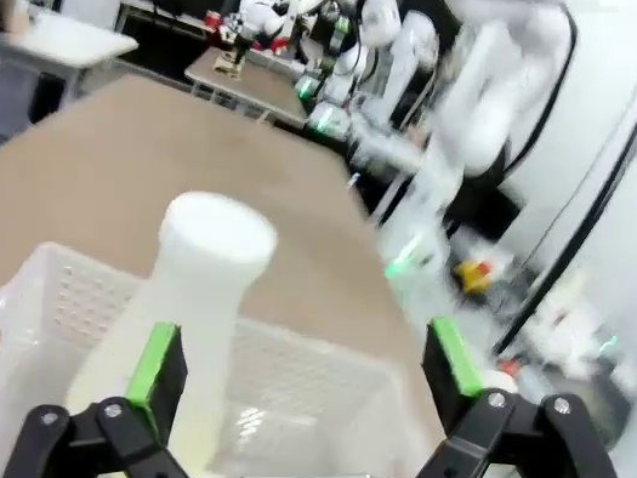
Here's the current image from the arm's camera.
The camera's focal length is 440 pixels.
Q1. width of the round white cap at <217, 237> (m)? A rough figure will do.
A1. 0.05

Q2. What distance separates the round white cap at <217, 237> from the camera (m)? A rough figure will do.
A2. 0.19

